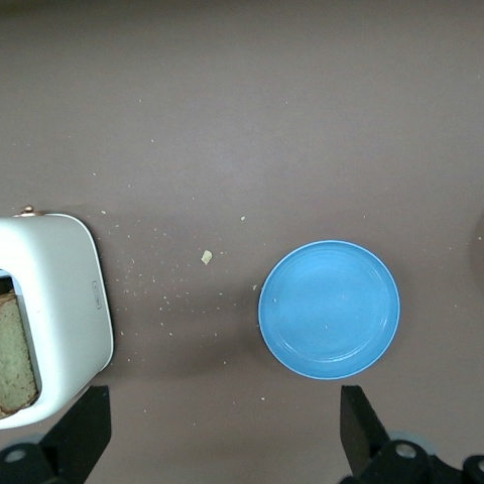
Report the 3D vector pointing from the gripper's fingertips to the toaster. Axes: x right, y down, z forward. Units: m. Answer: (-0.210, -0.051, 0.243)
